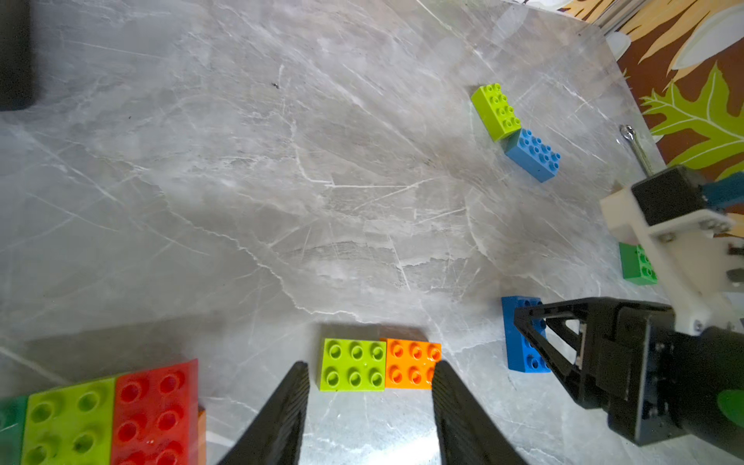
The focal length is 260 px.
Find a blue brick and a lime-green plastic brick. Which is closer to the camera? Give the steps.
Blue brick: at (533, 155), depth: about 31.8 cm
Lime-green plastic brick: at (352, 370), depth: about 18.7 cm
Compare the depths: 18.7 < 31.8
Closer to the camera: lime-green plastic brick
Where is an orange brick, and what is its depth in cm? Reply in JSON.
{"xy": [412, 360], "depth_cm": 20.2}
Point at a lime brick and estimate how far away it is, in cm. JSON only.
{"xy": [68, 414], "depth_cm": 12.2}
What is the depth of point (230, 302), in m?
0.19
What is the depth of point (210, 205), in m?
0.20
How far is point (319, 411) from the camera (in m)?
0.19
